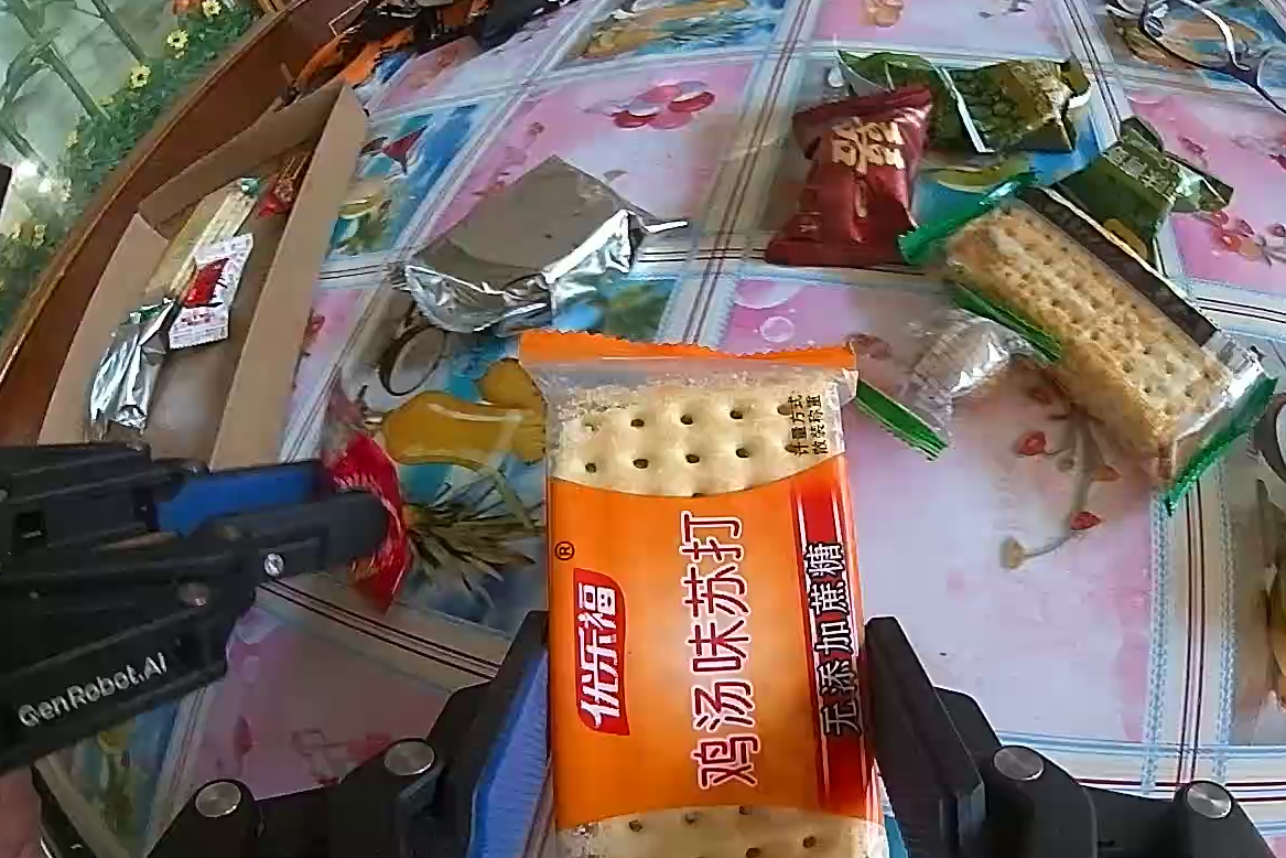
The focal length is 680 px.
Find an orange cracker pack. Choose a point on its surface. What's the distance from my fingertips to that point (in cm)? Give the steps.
Where the fingertips would meet: at (712, 637), depth ≈ 12.9 cm
Orange cracker pack: at (714, 772), depth ≈ 9.9 cm
Ahead = object depth − fingertip depth = 9.9 − 12.9 = -3.0 cm
Right of the fingertips ≈ 0.0 cm
Down from the fingertips ≈ 1.5 cm
Distance = √(ahead² + right² + down²) = √((-3.0)² + 0.0² + 1.5²) = 3.4 cm
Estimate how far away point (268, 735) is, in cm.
17.2
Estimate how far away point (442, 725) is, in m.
0.085
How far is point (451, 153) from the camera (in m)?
0.313
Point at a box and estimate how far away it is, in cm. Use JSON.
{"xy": [212, 399], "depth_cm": 25.5}
